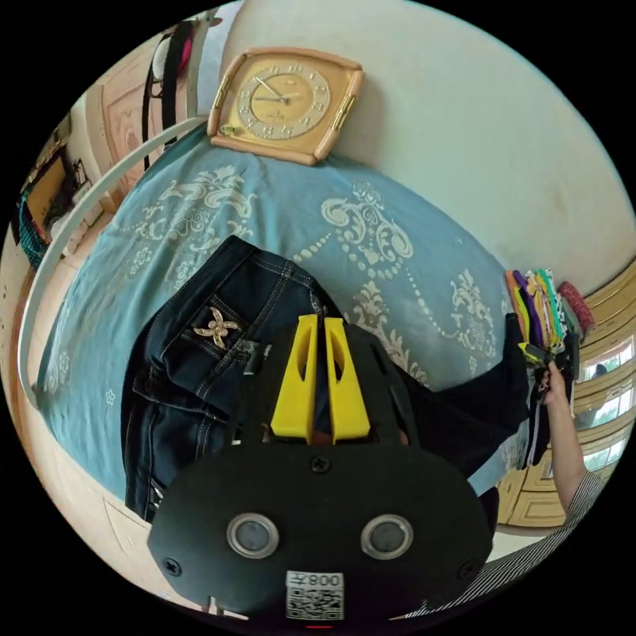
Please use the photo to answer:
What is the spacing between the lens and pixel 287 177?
46.3 cm

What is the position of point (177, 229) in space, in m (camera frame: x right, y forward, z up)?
(-0.322, 0.315, 0.212)

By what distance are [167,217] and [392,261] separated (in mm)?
603

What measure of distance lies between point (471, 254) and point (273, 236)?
0.881m

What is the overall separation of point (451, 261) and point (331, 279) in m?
0.527

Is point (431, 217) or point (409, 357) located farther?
point (431, 217)

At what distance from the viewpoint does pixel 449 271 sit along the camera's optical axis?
554 millimetres

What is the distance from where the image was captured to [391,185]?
2.012 feet

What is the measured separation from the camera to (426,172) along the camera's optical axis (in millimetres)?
583

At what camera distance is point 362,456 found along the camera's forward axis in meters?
0.051

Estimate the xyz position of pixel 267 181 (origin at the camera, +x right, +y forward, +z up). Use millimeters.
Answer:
(-154, 437, 413)

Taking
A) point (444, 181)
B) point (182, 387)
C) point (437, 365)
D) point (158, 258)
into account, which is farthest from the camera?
point (444, 181)

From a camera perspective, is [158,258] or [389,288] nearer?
[158,258]

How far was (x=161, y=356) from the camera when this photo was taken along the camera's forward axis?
202 millimetres

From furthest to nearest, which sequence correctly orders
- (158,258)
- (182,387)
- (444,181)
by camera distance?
(444,181), (158,258), (182,387)

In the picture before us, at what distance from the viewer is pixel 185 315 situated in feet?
0.746

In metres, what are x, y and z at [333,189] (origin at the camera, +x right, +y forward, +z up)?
(0.043, 0.497, 0.419)

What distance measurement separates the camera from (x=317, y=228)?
0.430 m

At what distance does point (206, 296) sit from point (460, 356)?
0.644 metres

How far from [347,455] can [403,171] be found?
976mm

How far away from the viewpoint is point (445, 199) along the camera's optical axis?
2.165 feet

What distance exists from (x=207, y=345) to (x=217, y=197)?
1.317 ft

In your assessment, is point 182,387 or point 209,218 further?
point 209,218
